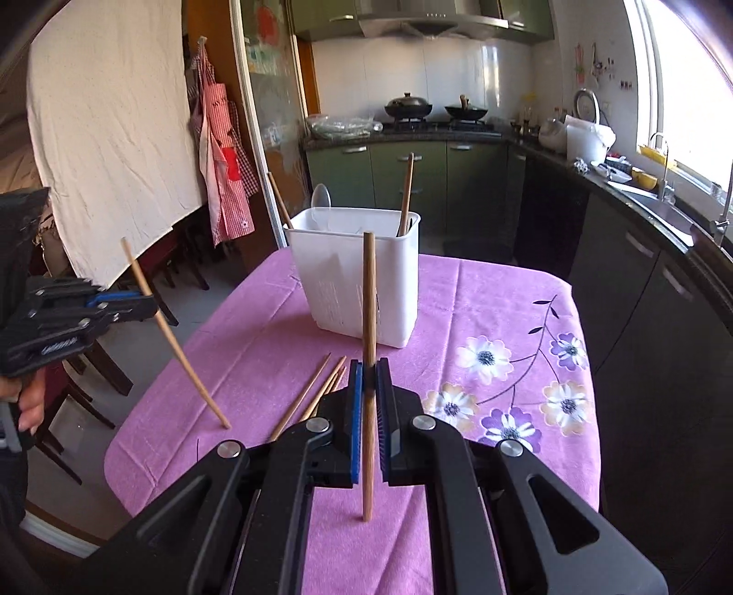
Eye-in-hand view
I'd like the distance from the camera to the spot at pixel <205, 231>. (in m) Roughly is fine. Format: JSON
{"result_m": 2.0}

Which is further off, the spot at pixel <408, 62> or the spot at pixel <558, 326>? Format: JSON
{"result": "spot at pixel <408, 62>"}

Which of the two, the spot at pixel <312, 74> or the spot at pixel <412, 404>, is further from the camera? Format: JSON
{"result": "spot at pixel <312, 74>"}

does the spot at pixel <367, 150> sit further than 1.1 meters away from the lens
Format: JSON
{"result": true}

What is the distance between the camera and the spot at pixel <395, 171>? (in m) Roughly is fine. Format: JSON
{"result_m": 1.6}

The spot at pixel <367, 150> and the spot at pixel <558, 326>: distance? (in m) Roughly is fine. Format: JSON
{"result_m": 1.6}

